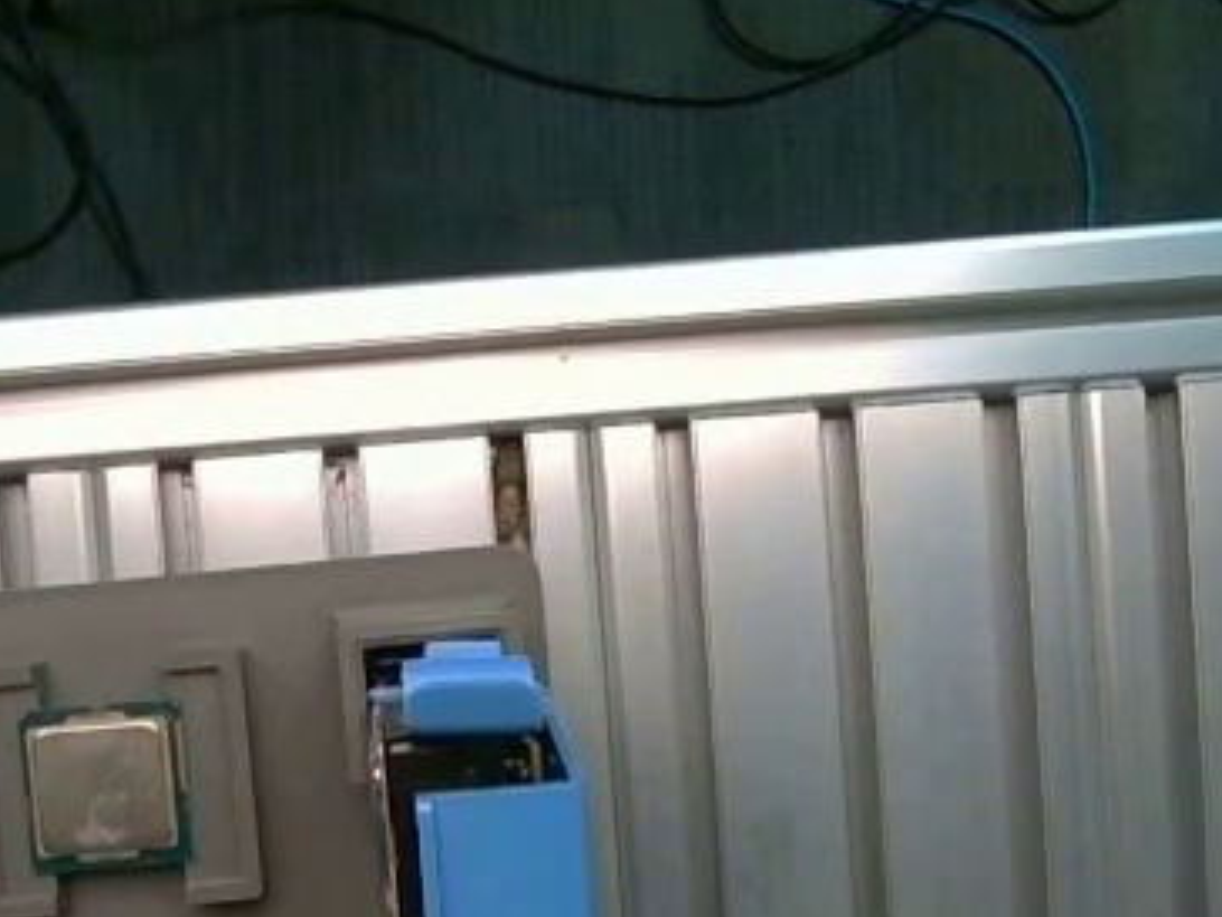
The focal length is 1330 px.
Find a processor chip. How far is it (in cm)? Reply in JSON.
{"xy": [102, 767], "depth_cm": 30.0}
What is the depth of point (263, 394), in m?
0.320
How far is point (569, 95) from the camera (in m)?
1.154
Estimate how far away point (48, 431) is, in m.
0.320
